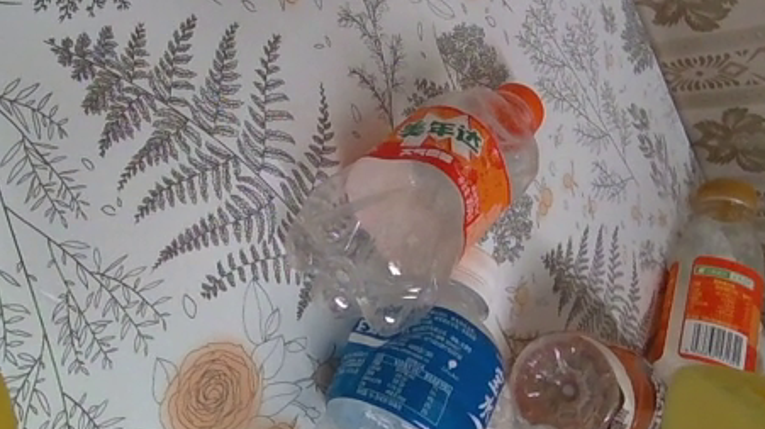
In the left-right direction, the orange-capped bottle at (416, 199) is displaced from the claw by 29 mm right.
With respect to the fingers, the blue-labelled bottle at (406, 402) is located on the right.
To aim directly at the blue-labelled bottle at (406, 402), the end effector must shift, in its own camera frame, down.
The along-axis distance from the fingertips to the orange-capped bottle at (416, 199) works out to 135 mm.
To be level with the blue-labelled bottle at (406, 402), the gripper must still advance 102 mm.
